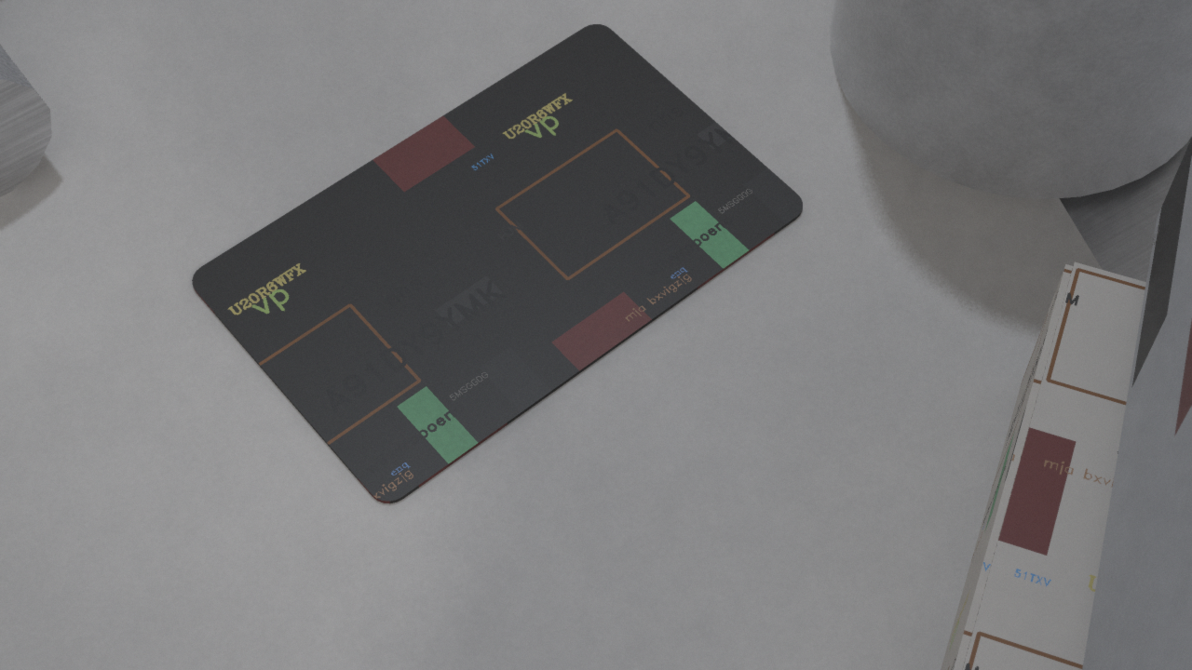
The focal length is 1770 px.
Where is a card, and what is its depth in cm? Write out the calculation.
Location: (493, 257)
Opposite edges: (285, 395), (694, 103)
Size in pixels = √((694 − 285)² + (395 − 103)²) = 503 px
True size ≈ 8.6 cm
Distance = focal length × true size / size in pixels = 1770 × 8.6 / 503 = 30.3 cm
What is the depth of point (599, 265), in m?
0.282
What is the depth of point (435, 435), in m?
0.265
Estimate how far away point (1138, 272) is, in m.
0.284
